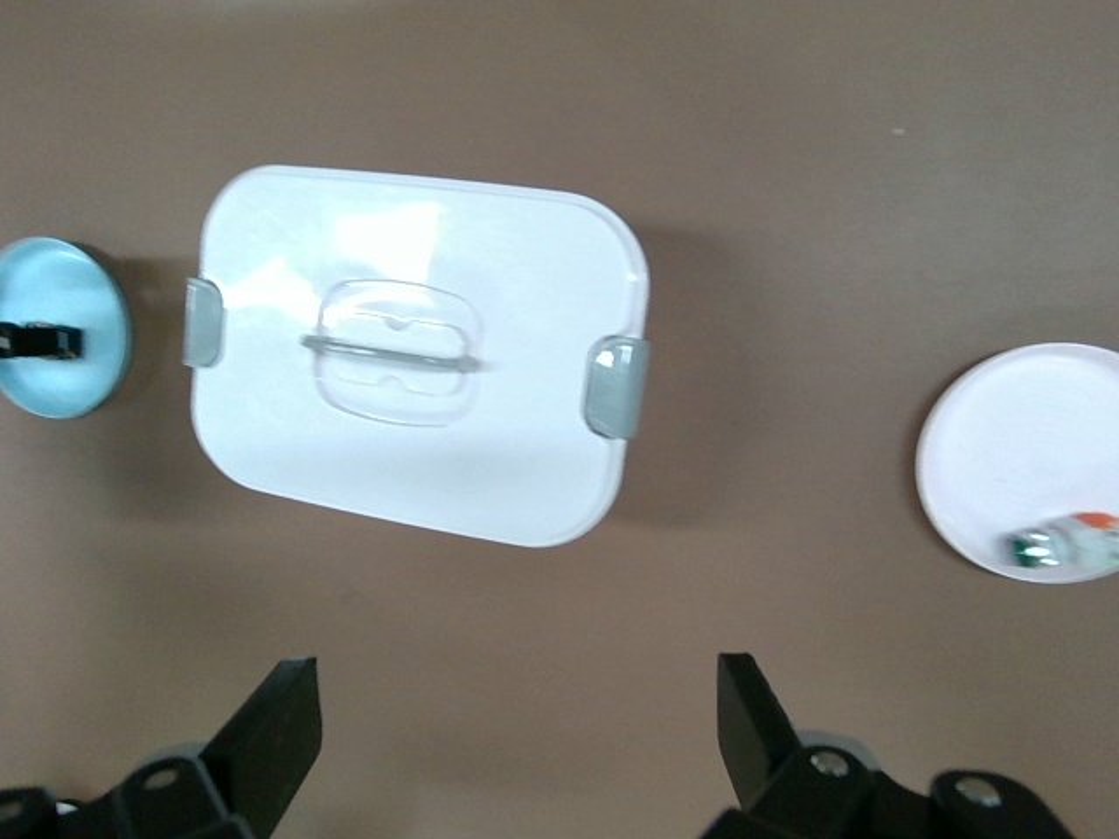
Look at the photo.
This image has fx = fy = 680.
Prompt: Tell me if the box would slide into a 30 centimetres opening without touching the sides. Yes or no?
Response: Yes

